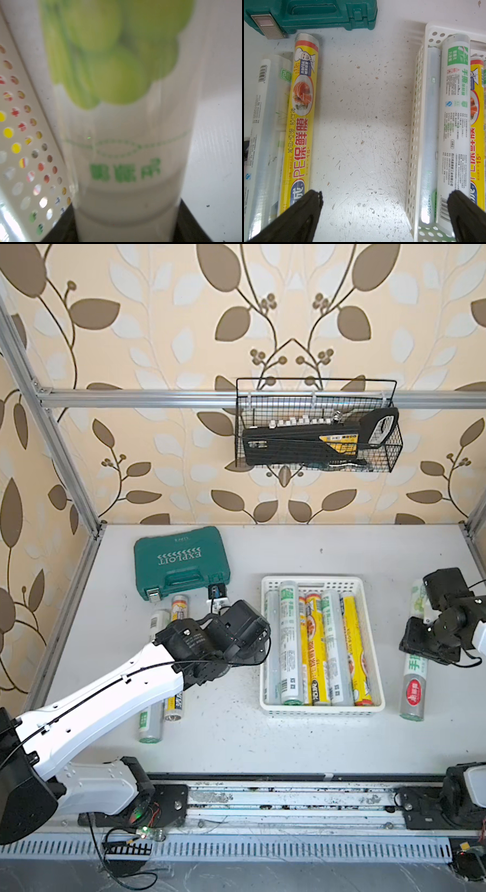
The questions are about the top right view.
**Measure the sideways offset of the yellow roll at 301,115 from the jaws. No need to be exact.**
left 141 millimeters

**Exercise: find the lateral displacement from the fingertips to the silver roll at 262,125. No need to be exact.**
left 190 millimeters

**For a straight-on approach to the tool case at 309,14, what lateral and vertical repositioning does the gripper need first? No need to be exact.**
left 155 millimeters, up 145 millimeters

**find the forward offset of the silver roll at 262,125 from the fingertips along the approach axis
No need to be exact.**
122 millimeters

